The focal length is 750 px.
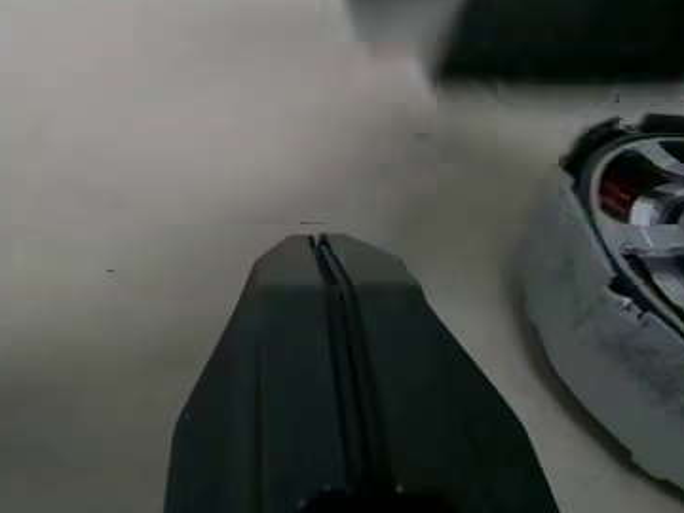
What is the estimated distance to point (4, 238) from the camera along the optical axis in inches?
5.50

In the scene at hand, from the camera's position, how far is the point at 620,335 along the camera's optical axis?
126 millimetres

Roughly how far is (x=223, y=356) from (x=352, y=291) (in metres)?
0.01

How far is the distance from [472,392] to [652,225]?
0.08 metres

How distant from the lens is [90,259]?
5.53 inches

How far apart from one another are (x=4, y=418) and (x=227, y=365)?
5.6cm

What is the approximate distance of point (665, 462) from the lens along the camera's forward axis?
0.13 m

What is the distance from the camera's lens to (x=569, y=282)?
0.447 feet

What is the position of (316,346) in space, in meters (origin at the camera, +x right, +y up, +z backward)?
(-0.002, -0.008, -0.069)

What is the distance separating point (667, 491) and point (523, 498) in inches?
3.30

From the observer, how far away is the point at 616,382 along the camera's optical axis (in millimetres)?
128

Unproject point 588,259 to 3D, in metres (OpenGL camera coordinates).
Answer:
(0.041, 0.000, -0.132)

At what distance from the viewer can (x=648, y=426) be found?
4.99 inches

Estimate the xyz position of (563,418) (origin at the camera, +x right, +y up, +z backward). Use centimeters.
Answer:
(3.8, -2.8, -13.8)

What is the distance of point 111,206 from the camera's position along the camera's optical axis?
0.15m

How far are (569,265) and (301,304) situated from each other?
0.255ft

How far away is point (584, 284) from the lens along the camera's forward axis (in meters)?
0.13

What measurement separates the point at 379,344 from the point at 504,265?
0.10m
